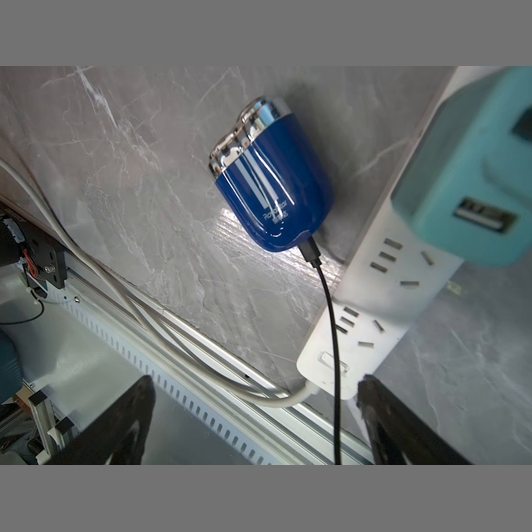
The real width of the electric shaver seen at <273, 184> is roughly 52mm.
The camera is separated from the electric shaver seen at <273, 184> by 114mm.
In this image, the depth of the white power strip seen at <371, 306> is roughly 121mm.
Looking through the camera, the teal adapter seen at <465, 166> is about 52mm away.
